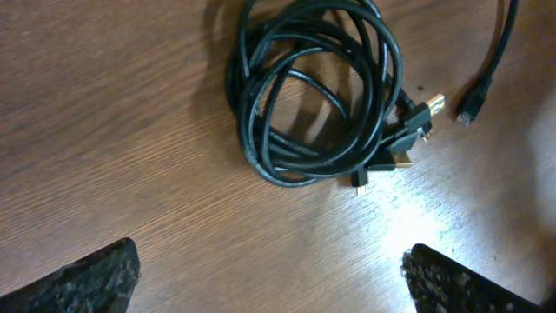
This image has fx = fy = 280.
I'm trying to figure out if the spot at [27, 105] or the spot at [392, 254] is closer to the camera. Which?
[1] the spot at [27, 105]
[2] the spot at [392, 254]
[1]
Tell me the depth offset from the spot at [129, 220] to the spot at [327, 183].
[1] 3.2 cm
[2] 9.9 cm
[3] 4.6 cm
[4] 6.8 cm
[1]
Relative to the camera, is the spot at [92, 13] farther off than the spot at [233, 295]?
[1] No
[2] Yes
[1]
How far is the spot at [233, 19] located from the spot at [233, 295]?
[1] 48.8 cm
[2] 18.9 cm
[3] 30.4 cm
[2]
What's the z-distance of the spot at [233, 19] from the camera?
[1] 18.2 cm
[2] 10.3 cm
[1]
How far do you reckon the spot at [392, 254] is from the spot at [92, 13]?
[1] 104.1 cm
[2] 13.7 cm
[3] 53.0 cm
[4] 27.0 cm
[4]
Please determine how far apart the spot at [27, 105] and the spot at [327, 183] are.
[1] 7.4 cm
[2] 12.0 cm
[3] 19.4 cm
[3]
